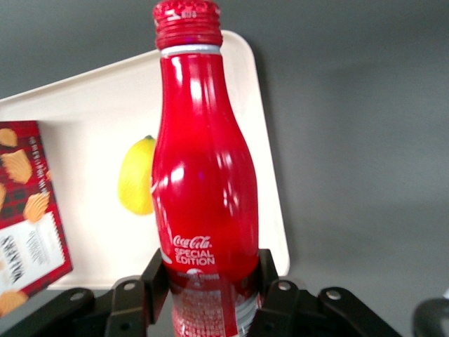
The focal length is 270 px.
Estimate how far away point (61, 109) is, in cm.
32.9
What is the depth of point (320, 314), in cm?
9.6
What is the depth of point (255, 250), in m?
0.13
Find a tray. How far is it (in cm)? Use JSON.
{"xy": [91, 106], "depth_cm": 31.8}
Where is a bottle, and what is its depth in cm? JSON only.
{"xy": [204, 175], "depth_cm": 10.9}
